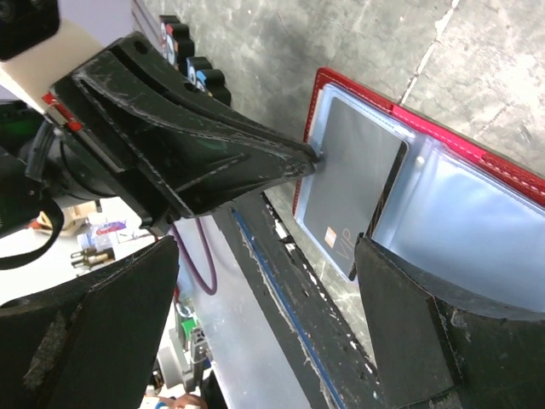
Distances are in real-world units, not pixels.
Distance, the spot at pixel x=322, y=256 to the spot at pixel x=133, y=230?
63.7 centimeters
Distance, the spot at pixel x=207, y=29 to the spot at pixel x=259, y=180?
19.6 centimeters
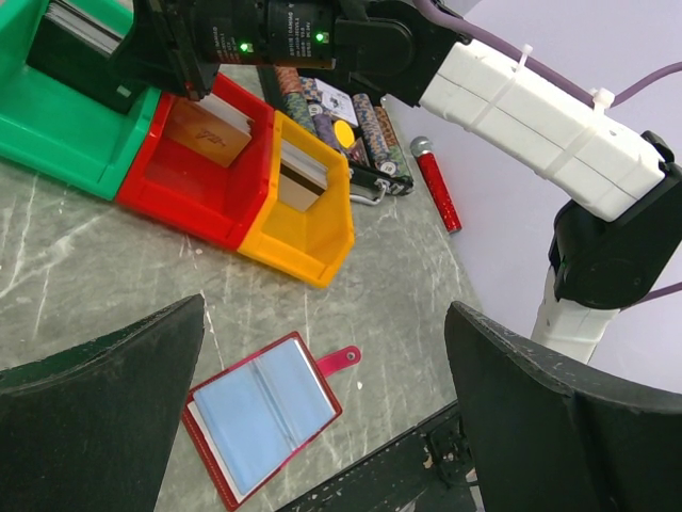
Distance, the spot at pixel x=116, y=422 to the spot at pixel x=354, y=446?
40.8 centimeters
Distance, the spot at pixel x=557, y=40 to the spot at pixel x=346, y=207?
58.1 centimeters
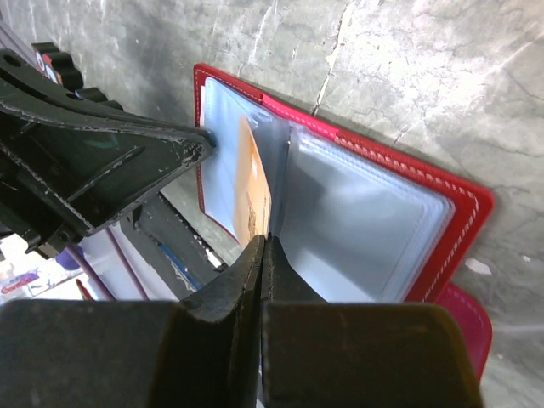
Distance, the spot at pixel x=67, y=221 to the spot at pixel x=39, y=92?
6.9 centimeters
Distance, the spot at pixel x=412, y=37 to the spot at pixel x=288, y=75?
5.5 centimeters
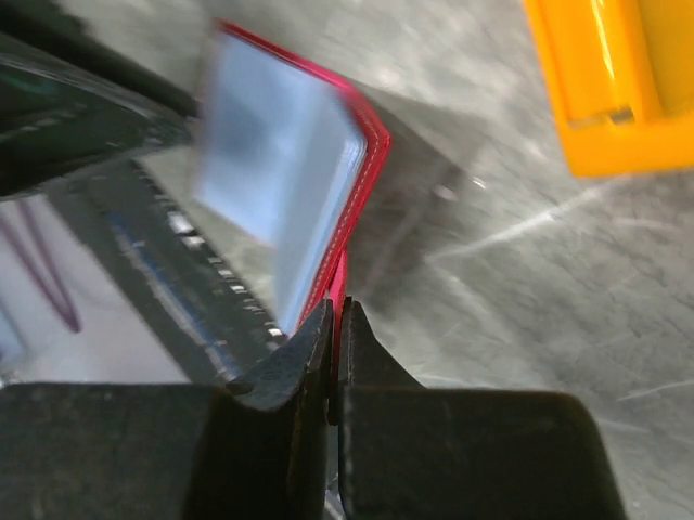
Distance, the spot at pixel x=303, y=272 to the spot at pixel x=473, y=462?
13.9 centimeters
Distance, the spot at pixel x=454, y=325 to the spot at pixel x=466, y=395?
16.8 centimeters
